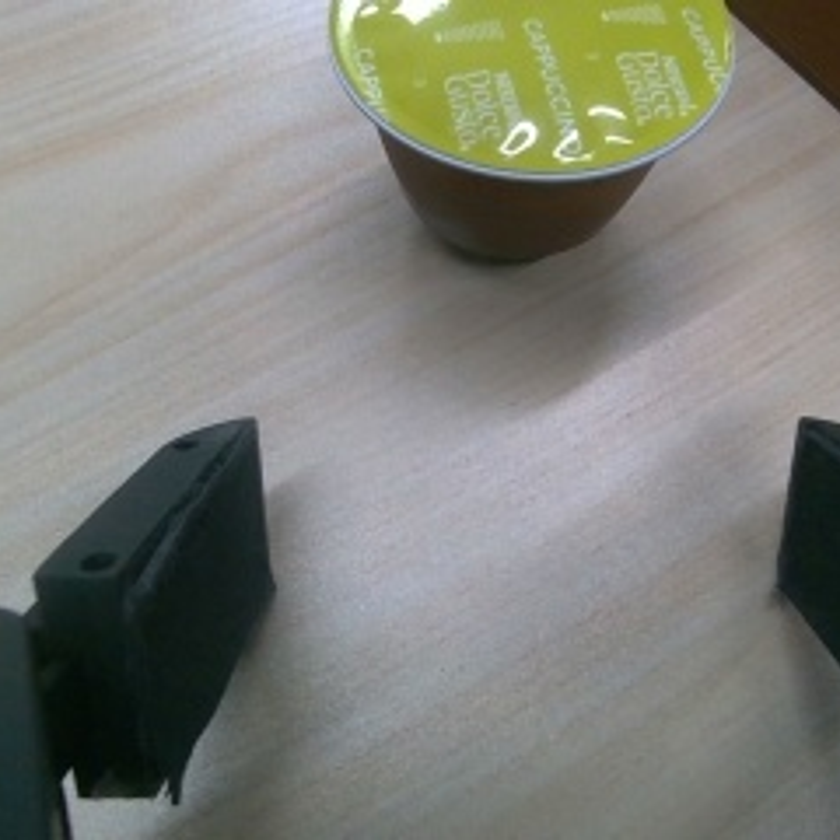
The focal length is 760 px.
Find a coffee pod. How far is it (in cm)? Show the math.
Position in the image: (530, 96)
Opposite edges: (379, 129), (701, 129)
Size in the image = 701 − 379 = 322 px
True size ≈ 4.0 cm
Distance = focal length × true size / size in the image = 760 × 4.0 / 322 = 9.4 cm
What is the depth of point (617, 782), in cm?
9.8
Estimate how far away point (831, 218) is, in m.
0.137
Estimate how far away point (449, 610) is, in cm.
10.6
